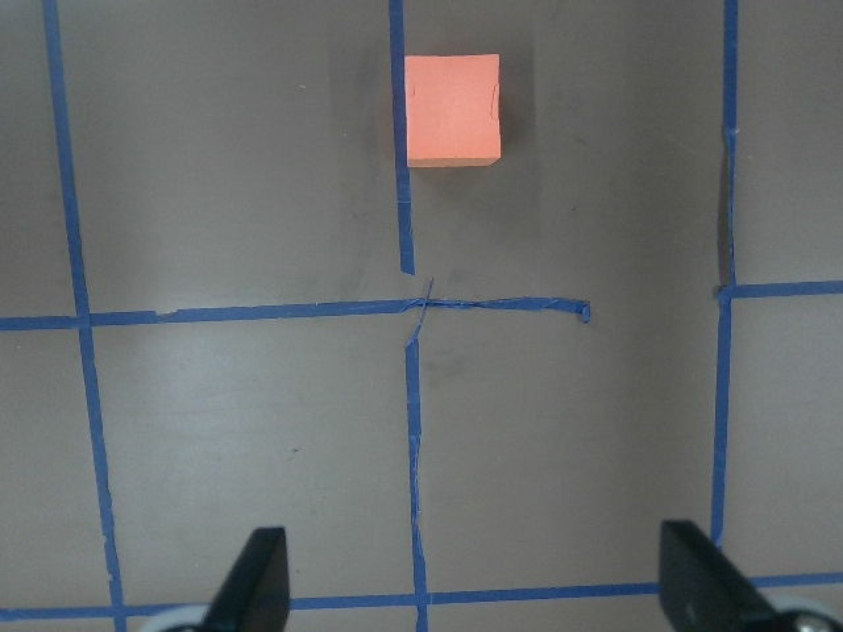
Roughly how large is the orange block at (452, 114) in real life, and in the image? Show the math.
True span ≈ 6.7 cm
Edges: (452, 57), (453, 165)
Apparent span = √((453 - 452)² + (165 - 57)²) = 108 px
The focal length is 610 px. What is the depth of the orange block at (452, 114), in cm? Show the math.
Distance = focal length · true span / apparent span = 610 · 6.7 / 108 = 37.8 cm
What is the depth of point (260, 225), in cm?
45.4
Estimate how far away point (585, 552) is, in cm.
49.3
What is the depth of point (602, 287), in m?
0.462
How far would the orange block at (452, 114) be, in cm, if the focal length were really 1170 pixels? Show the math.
Distance = focal length · true span / apparent span = 1170 · 6.7 / 108 = 72.6 cm
